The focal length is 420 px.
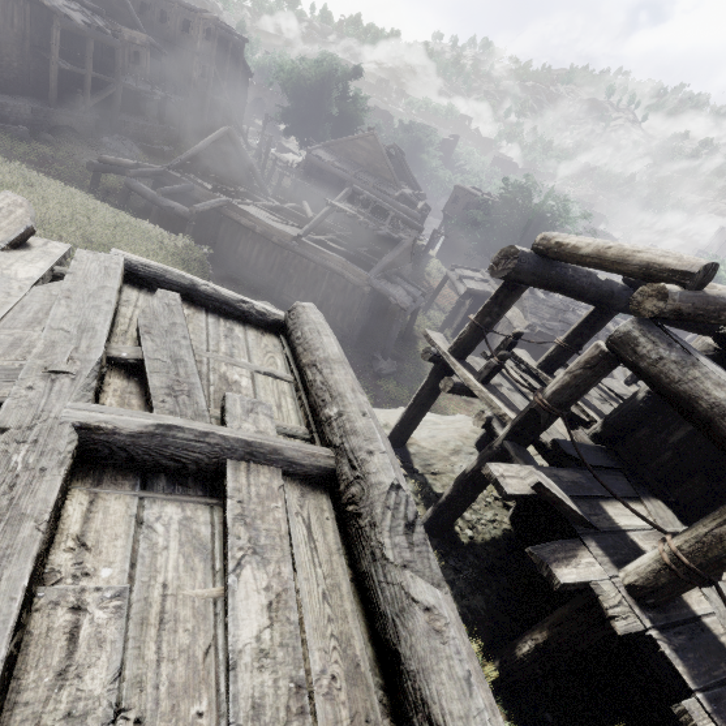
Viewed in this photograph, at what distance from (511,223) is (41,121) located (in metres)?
36.0

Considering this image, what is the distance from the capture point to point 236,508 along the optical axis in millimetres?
2482

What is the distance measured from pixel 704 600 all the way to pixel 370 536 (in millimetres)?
4703

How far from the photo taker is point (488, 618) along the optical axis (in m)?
6.56

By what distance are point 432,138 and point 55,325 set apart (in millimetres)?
87321

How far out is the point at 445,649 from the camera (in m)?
2.17

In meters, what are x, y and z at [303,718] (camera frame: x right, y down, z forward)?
(-0.28, 1.65, 1.90)

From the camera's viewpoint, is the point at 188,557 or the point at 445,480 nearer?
the point at 188,557

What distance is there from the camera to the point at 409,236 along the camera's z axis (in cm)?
2360

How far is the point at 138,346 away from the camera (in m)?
3.20

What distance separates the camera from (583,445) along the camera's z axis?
6875 mm

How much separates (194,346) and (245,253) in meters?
20.8

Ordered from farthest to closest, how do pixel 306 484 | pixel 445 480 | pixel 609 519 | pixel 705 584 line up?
pixel 445 480 → pixel 609 519 → pixel 705 584 → pixel 306 484

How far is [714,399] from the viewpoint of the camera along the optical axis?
423 centimetres

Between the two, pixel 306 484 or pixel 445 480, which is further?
pixel 445 480

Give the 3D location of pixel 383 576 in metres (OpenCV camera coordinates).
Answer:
(0.12, 1.28, 2.50)

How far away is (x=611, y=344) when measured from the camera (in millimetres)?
5277

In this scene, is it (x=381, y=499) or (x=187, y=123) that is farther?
(x=187, y=123)

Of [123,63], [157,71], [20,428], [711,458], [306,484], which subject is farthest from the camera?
[157,71]

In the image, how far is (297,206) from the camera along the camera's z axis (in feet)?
99.9

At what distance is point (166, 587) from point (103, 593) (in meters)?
0.29

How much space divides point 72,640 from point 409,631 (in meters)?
1.59

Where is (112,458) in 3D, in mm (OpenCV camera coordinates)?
(-1460, 554, 2364)
